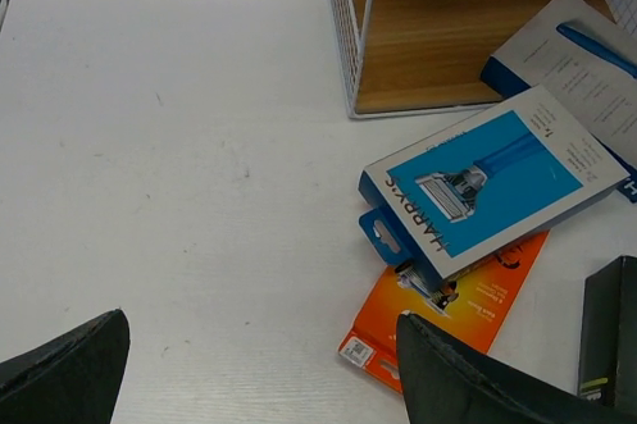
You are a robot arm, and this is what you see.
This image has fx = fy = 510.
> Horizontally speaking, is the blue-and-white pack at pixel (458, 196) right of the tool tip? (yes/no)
Yes
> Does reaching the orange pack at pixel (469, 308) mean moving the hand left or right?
right
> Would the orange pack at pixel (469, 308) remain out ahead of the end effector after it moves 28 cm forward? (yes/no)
No
